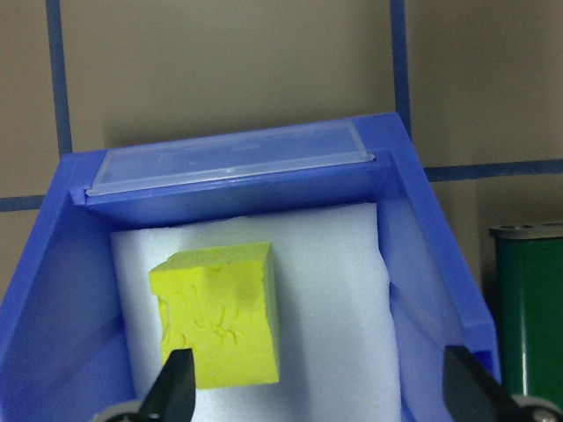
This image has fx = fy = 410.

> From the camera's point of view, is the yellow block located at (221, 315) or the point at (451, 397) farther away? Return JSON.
{"estimate": "yellow block located at (221, 315)"}
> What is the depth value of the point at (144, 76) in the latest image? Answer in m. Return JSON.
{"estimate_m": 0.278}
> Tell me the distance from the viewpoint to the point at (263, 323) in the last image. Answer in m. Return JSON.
{"estimate_m": 0.196}
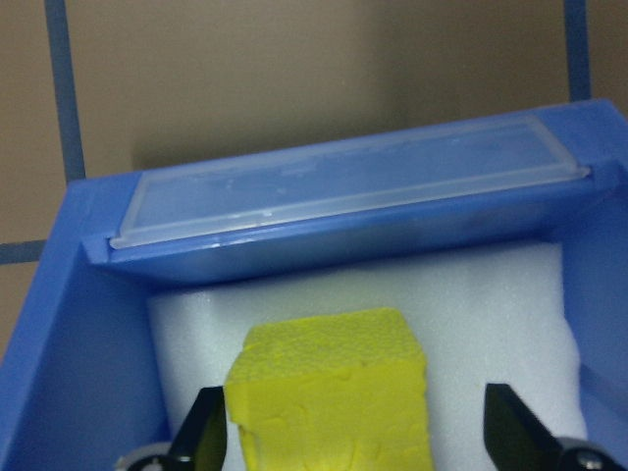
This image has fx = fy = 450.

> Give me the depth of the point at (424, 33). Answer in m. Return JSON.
{"estimate_m": 0.211}
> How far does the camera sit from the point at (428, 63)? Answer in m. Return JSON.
{"estimate_m": 0.213}
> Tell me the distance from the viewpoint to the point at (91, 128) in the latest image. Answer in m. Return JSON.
{"estimate_m": 0.220}
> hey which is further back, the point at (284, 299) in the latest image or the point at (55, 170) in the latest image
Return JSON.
{"estimate": "point at (55, 170) in the latest image"}
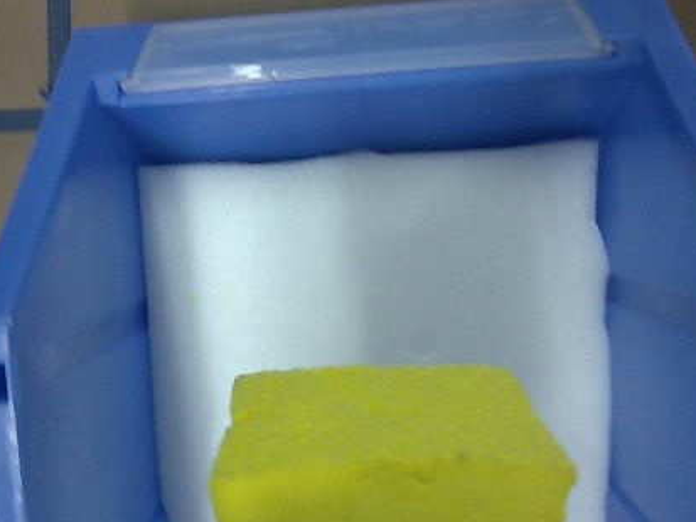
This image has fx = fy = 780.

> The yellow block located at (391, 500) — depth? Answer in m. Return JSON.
{"estimate_m": 0.137}
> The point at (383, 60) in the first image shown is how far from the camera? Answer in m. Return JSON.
{"estimate_m": 0.271}
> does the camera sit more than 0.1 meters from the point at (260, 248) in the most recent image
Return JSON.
{"estimate": true}
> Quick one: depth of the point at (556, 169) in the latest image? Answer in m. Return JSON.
{"estimate_m": 0.288}
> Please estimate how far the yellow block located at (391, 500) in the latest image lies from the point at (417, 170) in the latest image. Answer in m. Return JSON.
{"estimate_m": 0.172}
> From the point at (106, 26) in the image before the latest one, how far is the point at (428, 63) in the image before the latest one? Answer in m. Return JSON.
{"estimate_m": 0.154}
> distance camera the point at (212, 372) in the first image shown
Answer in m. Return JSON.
{"estimate_m": 0.198}
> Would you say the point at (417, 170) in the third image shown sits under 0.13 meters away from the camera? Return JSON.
{"estimate": false}
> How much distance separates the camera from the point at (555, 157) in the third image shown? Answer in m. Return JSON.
{"estimate_m": 0.288}
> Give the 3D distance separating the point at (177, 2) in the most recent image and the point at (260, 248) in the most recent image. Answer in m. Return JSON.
{"estimate_m": 0.111}
